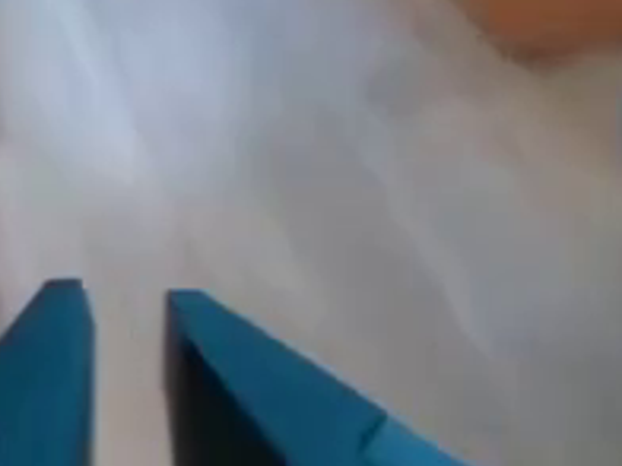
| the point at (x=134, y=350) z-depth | 353 millimetres |
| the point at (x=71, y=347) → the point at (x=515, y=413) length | 243 millimetres |
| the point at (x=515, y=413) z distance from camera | 314 millimetres |
